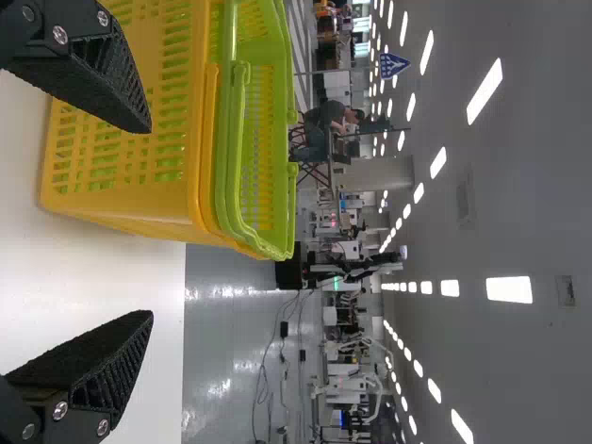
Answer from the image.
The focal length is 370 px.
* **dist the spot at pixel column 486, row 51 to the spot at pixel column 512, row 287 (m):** 2.84
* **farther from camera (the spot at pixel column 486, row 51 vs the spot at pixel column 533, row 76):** spot at pixel column 486, row 51
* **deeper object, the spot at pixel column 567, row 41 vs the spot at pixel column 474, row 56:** spot at pixel column 474, row 56
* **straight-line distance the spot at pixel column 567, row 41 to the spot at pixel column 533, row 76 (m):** 0.54
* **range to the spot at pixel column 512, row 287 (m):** 4.07
